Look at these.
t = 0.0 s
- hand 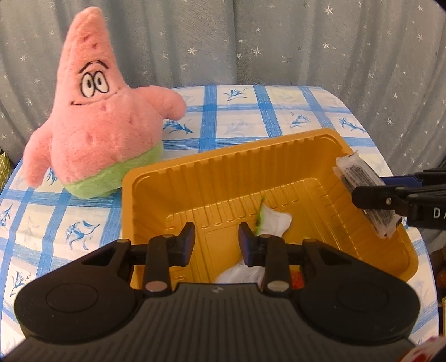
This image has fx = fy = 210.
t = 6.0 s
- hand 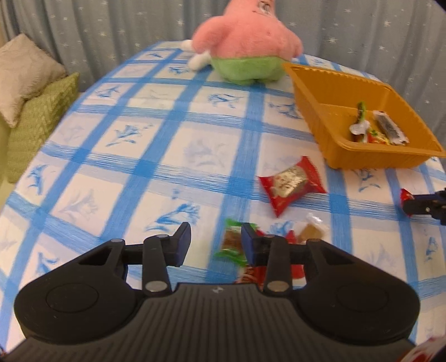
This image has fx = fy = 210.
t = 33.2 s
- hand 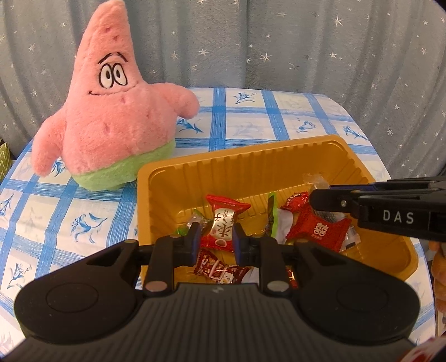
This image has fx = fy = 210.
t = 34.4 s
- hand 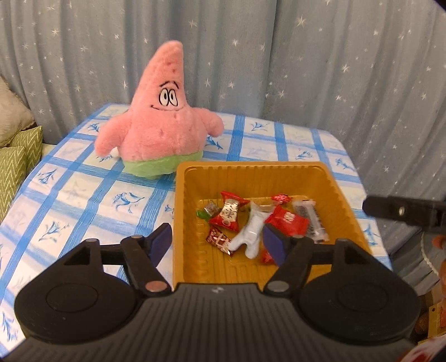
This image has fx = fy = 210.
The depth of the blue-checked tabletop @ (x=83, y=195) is 13.8 in.
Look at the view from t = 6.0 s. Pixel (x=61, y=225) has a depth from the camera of 7.5 in.
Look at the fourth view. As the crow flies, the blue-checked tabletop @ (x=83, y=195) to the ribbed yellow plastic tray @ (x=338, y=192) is 18.7 in.
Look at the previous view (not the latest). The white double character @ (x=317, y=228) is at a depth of 7.8 in.
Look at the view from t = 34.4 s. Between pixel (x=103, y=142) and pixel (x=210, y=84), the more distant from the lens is pixel (x=210, y=84).
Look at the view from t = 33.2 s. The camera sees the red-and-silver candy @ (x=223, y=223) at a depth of 8.4 in.
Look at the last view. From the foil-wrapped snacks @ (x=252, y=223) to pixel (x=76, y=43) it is 32.5 in.
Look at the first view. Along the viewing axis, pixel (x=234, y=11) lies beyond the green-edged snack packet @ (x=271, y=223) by 6.2 in.
